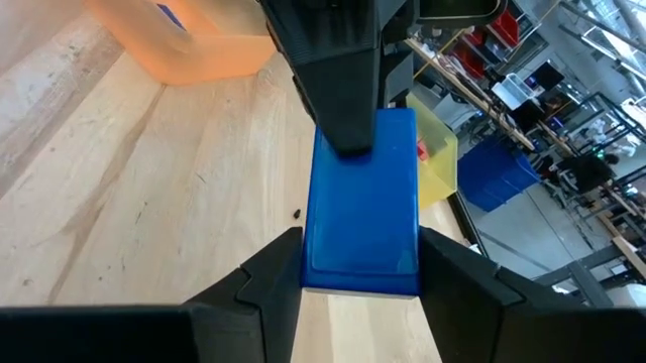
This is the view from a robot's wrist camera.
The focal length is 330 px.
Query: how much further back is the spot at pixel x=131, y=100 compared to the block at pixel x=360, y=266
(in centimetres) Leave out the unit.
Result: 19.5
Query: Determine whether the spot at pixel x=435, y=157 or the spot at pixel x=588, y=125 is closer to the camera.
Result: spot at pixel x=435, y=157
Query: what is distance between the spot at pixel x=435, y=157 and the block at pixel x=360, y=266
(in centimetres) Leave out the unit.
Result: 59.5
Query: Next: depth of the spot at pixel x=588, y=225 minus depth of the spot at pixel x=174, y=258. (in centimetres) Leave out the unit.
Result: 444.1
